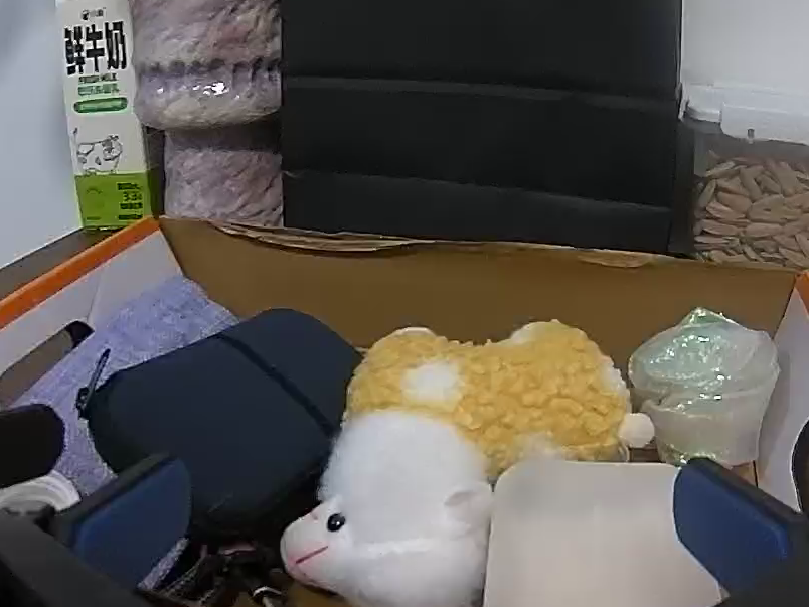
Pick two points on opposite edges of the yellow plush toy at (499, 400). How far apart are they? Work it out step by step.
True size ≈ 10.1 cm
Edges: (346, 409), (628, 393)
Apparent size = √((628 − 346)² + (409 − 393)²) = 282 px
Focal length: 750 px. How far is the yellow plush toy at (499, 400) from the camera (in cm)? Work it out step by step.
Distance = focal length × true size ÷ apparent size = 750 × 10.1 ÷ 282 = 26.9 cm
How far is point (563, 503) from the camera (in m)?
0.21
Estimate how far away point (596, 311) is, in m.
0.34
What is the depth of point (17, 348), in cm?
28.2
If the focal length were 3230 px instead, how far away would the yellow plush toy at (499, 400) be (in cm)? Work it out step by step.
Distance = focal length × true size ÷ apparent size = 3230 × 10.1 ÷ 282 = 115.7 cm
